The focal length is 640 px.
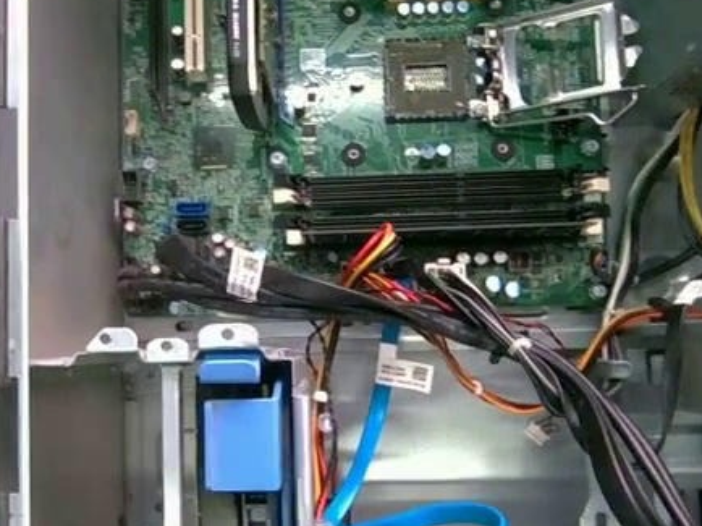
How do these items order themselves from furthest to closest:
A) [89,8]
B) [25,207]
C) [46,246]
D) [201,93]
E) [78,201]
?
[201,93]
[89,8]
[78,201]
[46,246]
[25,207]

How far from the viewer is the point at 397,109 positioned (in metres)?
0.34

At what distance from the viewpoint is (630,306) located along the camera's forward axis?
1.080 ft

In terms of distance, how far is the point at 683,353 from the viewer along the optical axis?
0.26 meters

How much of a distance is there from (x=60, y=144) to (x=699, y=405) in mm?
268

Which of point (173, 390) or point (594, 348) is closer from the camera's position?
point (173, 390)

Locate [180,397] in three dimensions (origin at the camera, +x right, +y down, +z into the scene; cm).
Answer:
(-5.0, 3.9, 18.2)

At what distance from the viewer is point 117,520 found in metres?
0.30

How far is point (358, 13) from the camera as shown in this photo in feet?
1.12

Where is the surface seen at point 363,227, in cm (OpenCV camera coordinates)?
(0.5, -1.7, 32.1)

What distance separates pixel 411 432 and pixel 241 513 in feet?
0.55

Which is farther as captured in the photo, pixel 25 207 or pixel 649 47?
pixel 649 47

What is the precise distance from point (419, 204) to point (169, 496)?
19.8cm

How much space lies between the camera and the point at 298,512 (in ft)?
0.61

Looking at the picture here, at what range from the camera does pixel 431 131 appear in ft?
1.11

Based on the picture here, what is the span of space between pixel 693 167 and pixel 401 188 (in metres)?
0.15

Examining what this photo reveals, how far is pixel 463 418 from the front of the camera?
1.099 ft
